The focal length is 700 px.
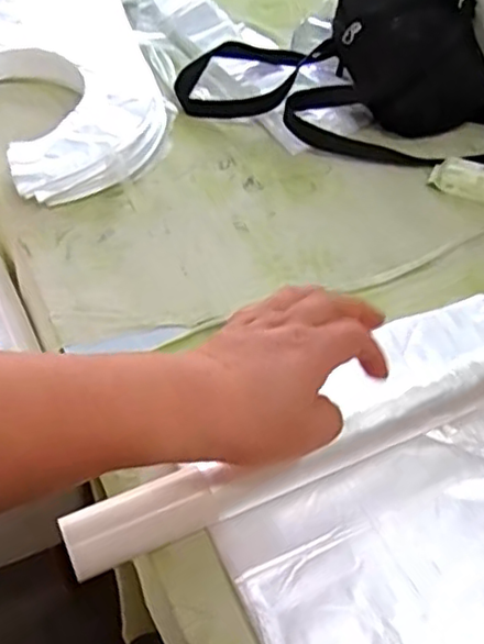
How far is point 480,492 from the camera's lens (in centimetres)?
47.9

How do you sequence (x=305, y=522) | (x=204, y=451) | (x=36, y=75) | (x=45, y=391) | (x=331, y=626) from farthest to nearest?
(x=36, y=75) → (x=305, y=522) → (x=331, y=626) → (x=204, y=451) → (x=45, y=391)

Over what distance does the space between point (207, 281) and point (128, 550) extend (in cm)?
26.4

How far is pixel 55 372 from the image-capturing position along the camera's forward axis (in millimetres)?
339

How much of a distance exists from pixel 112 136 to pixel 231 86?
205 millimetres

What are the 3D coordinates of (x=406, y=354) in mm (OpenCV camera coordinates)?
(132, 26, 560)

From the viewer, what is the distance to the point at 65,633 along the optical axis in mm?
971

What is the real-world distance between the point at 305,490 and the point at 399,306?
217 millimetres

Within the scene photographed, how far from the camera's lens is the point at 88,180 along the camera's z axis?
69.3cm

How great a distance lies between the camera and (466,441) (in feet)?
1.674

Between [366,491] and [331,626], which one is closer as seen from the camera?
[331,626]

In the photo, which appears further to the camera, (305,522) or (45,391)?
(305,522)

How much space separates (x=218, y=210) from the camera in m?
0.696

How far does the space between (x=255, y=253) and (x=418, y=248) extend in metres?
0.156

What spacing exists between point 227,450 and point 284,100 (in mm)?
525

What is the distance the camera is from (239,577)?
43.2cm

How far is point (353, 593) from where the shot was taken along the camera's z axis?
42.7cm

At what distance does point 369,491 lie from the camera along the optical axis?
0.476 m

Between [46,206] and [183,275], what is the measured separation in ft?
0.530

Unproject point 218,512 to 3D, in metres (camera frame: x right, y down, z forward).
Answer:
(-0.015, 0.123, 0.448)

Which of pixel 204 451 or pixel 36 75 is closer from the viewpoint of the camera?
pixel 204 451

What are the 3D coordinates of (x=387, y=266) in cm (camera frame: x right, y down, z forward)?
(13.5, -5.1, 64.8)

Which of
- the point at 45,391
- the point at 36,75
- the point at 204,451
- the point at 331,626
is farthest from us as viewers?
the point at 36,75
